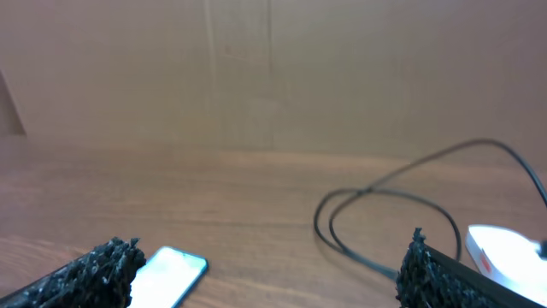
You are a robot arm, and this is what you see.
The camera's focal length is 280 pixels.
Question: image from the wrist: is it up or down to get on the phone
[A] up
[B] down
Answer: B

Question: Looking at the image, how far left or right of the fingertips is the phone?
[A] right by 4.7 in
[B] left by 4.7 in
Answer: B

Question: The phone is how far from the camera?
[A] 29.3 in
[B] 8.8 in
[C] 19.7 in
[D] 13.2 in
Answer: D

